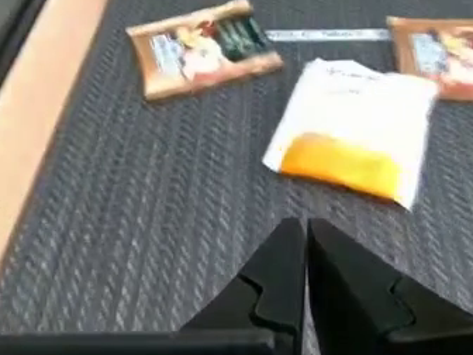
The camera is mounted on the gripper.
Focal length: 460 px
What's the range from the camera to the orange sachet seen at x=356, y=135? roughly 21.5 centimetres
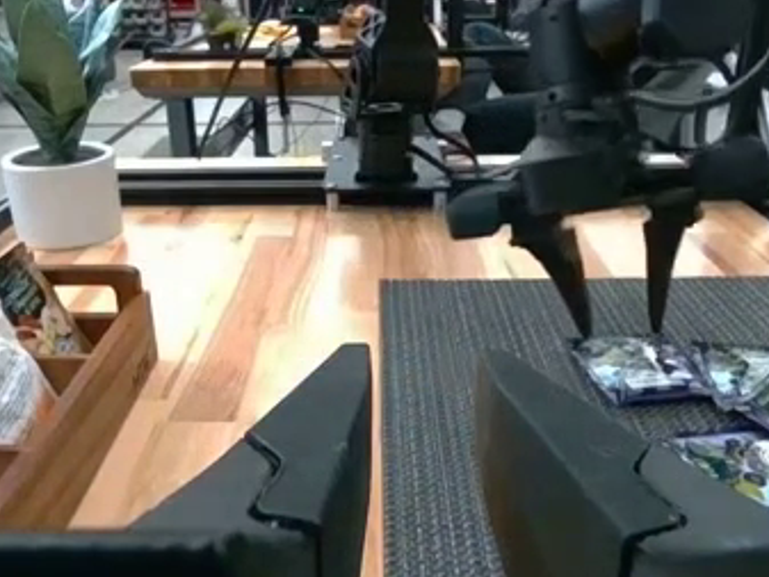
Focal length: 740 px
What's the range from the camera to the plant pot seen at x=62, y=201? roughly 65.8 centimetres
